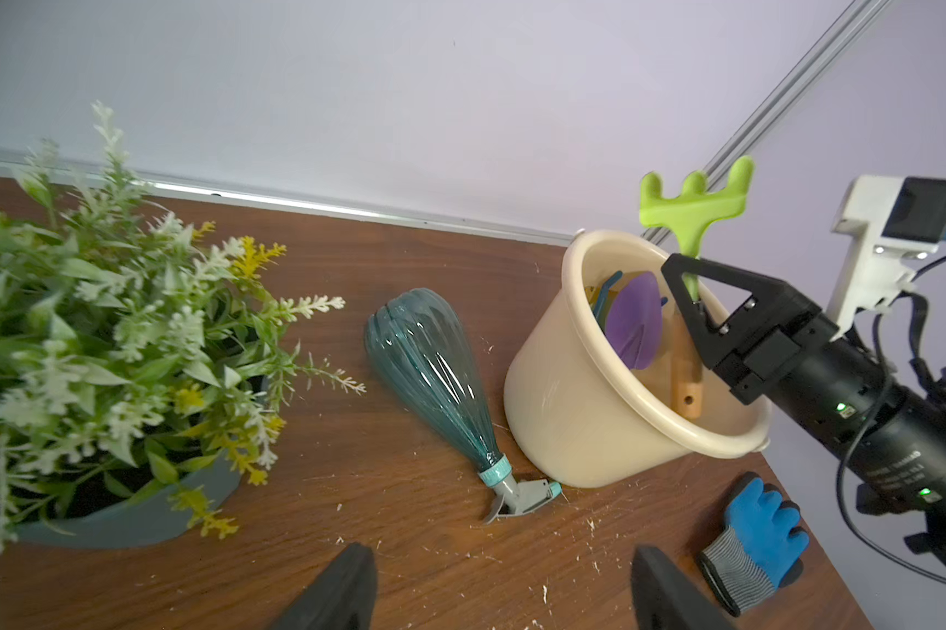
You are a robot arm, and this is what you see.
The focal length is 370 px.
Question: Which side of the image should the purple plastic trowel seen at (635,315) move toward to become horizontally centred?
Answer: left

Question: Looking at the purple plastic trowel seen at (635,315), would the plant seen at (127,324) have to come closer to the camera or go farther from it to end up there?
Answer: farther

Question: Which way along the image's horizontal axis does the plant seen at (127,324) need to go to meet the purple plastic trowel seen at (635,315)? Reply with left or right.
Answer: right

Question: In terms of horizontal position, does the cream plastic bucket seen at (595,425) sit left of the gripper? Return a boolean.
Answer: false

Question: Thinking about the cream plastic bucket seen at (595,425), would the plant seen at (127,324) need to go farther away from the camera or closer to the camera to end up in the same spot?
Answer: farther

